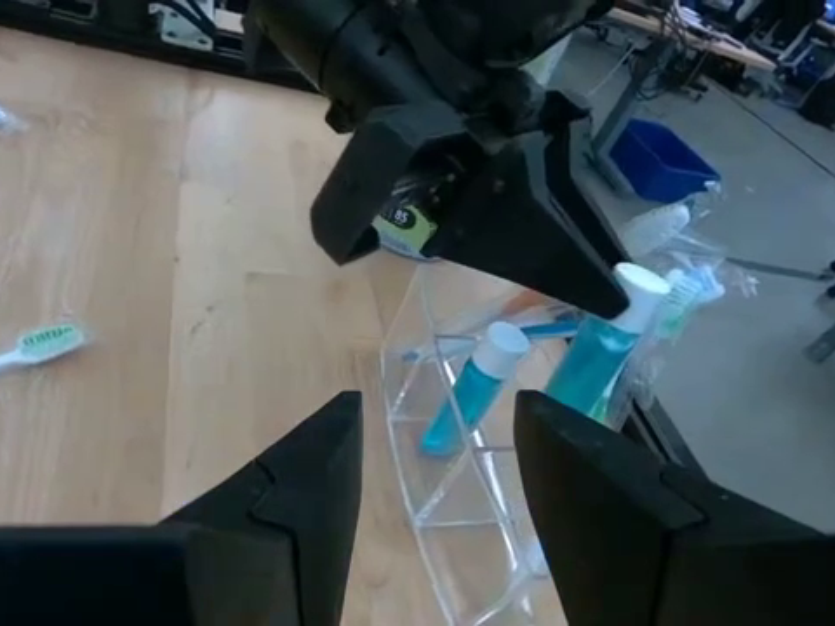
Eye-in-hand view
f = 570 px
(1) lateral offset of the green-headed toothbrush from the gripper fingers (cm)?
Solution: Left 18.8 cm.
(2) Along the direction of approach, how far does the green-headed toothbrush lie ahead of the tips (cm)?
Solution: Approx. 17.2 cm.
